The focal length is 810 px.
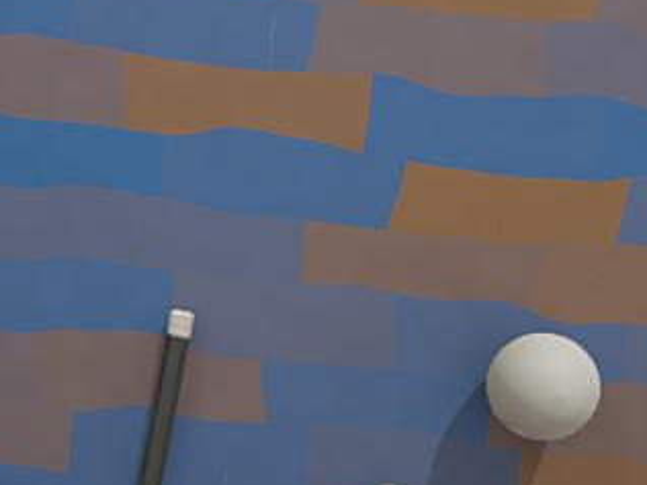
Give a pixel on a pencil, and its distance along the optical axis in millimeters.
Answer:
(162, 422), 264 millimeters

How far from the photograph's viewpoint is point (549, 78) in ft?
0.943

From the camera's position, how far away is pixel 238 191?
277 millimetres

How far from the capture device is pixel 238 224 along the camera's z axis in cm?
27.6

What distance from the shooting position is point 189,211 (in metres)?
0.275

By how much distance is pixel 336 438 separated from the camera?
0.277m

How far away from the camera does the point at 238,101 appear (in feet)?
0.911

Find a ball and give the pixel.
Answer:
(543,387)
